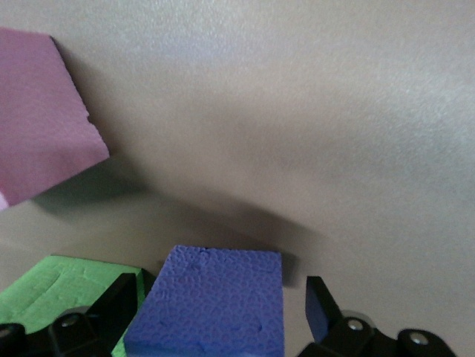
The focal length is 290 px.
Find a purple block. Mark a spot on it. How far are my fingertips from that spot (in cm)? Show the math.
Where the fingertips would meet: pixel (221, 290), depth: about 16.4 cm
Purple block: pixel (213, 304), depth: about 12.0 cm
Ahead = object depth - fingertip depth = 12.0 - 16.4 = -4.4 cm
Right of the fingertips: about -0.1 cm
Down from the fingertips: about -1.1 cm
Straight-line distance = sqrt(ahead^2 + right^2 + down^2) = sqrt((-4.4)^2 + (-0.1)^2 + (-1.1)^2) = 4.5 cm
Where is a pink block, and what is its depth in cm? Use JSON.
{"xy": [50, 143], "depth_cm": 11.2}
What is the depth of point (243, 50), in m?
0.122
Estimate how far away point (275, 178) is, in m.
0.141
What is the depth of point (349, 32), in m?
0.116
